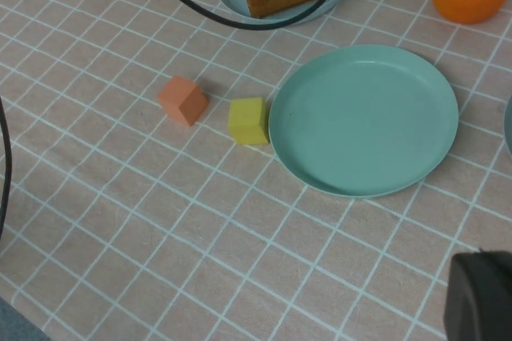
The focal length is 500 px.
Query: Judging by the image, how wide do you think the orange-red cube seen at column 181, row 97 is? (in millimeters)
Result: 49 mm
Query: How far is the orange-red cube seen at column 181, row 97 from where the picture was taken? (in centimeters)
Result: 54.0 cm
